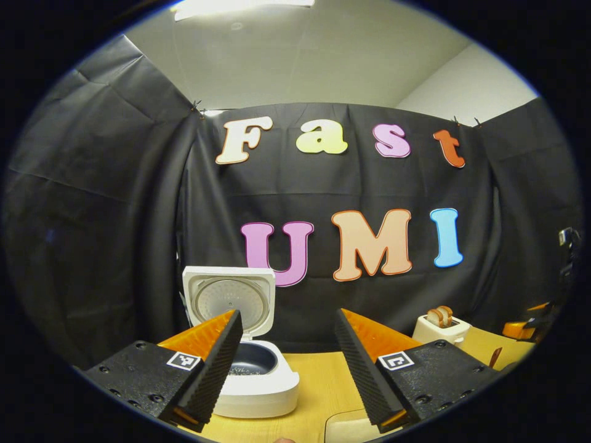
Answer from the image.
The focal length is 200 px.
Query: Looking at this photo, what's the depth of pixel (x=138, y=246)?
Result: 509 mm
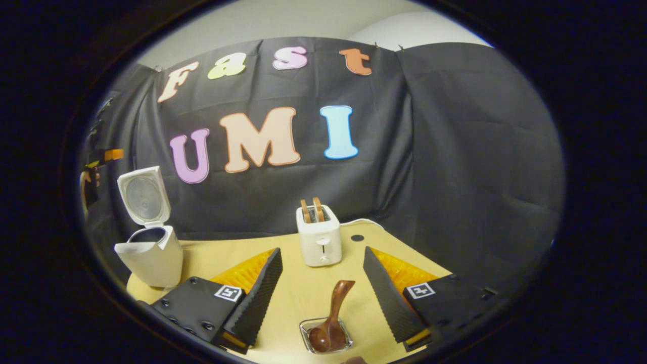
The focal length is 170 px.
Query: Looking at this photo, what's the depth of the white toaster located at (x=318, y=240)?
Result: 426 mm
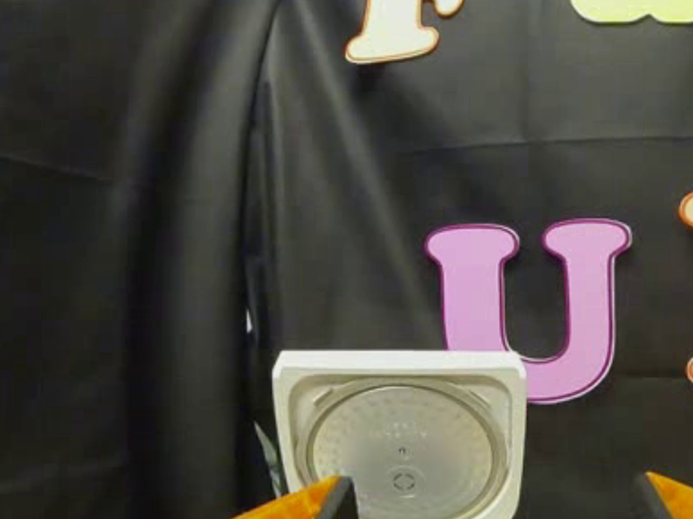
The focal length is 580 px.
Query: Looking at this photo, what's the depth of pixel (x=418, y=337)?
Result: 837 mm
